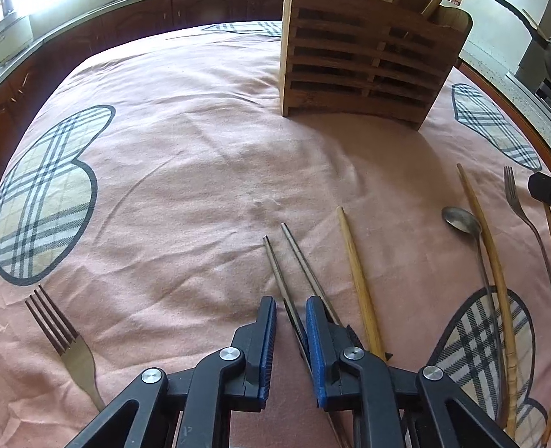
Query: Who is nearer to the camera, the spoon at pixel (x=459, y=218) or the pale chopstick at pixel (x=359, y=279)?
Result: the pale chopstick
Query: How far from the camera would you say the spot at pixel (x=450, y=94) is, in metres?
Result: 0.334 metres
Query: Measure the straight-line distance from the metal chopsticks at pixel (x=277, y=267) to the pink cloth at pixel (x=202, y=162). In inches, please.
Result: 4.1 inches
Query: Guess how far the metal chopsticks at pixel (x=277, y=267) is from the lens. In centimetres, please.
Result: 15.5 centimetres
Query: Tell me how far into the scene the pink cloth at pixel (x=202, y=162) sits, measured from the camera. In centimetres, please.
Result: 19.6 centimetres
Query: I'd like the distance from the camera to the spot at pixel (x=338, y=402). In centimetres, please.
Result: 6.3 centimetres
